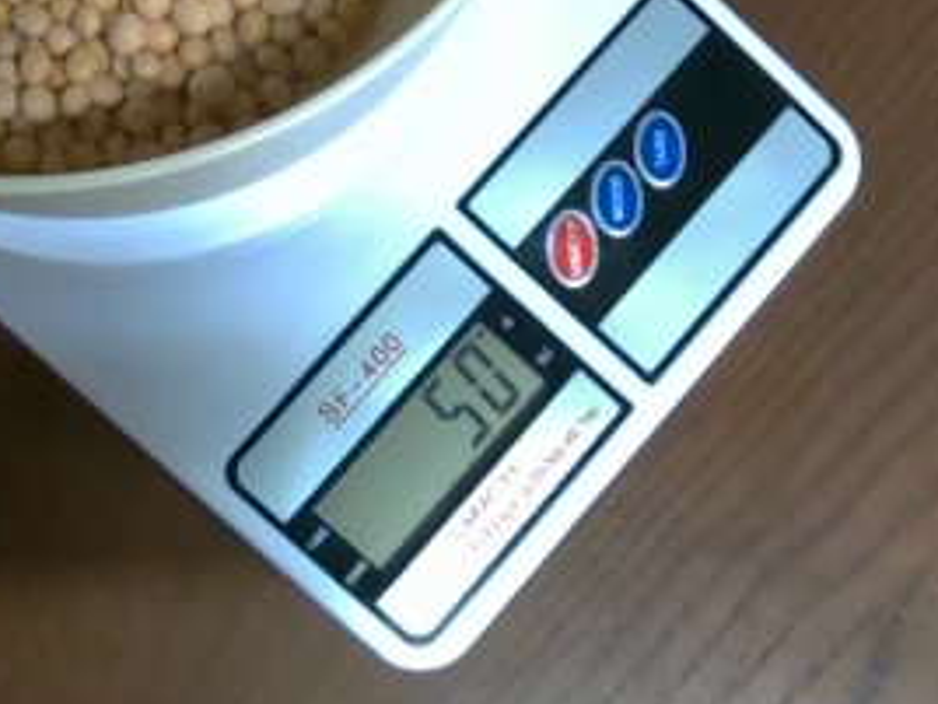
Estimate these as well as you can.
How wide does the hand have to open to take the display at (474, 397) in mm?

approximately 19 mm

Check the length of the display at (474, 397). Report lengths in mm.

approximately 52 mm

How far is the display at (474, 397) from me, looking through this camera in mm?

approximately 238 mm

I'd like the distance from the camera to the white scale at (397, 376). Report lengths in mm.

approximately 237 mm

